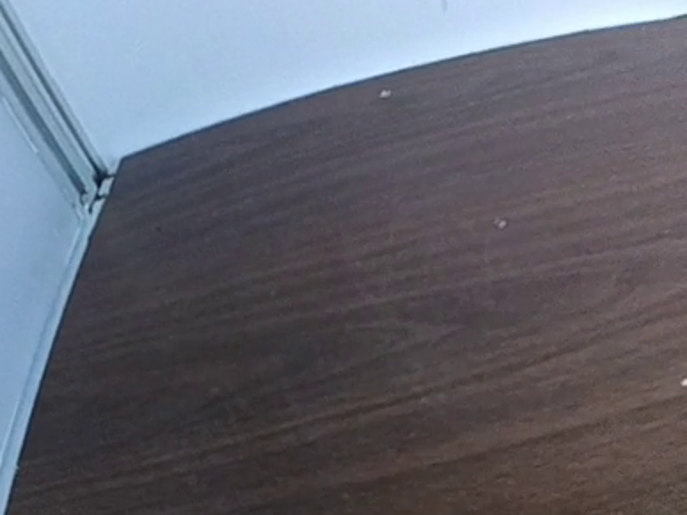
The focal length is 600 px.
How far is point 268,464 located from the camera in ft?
0.66

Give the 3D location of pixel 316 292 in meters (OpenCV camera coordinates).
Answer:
(-0.012, 0.015, 0.260)

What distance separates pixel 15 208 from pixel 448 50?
0.33 m

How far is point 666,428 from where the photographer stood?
0.17 metres

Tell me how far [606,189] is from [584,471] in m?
0.14

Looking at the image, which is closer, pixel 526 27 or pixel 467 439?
pixel 467 439

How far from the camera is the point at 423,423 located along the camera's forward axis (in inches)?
7.73

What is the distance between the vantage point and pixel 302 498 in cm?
18.7

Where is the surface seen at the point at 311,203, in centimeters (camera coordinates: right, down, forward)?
(-1.7, -2.8, 31.3)

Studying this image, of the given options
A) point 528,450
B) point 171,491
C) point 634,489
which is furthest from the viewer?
point 171,491

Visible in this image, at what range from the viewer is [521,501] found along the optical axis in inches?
6.51

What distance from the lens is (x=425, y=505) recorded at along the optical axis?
0.17m

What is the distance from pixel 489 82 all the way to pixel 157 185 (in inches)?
8.81

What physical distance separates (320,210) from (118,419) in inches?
5.63

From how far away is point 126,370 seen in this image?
257 mm

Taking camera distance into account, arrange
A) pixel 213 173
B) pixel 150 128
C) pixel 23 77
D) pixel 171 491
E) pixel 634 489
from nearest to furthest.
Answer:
1. pixel 634 489
2. pixel 171 491
3. pixel 213 173
4. pixel 23 77
5. pixel 150 128

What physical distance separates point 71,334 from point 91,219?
4.41 inches

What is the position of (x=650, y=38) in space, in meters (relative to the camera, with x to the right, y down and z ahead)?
(0.213, -0.157, 0.363)

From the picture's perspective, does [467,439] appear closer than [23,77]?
Yes

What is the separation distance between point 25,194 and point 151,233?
0.430 feet

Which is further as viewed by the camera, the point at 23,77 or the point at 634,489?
the point at 23,77

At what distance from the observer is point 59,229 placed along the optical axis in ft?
1.38

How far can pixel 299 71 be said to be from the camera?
438 millimetres
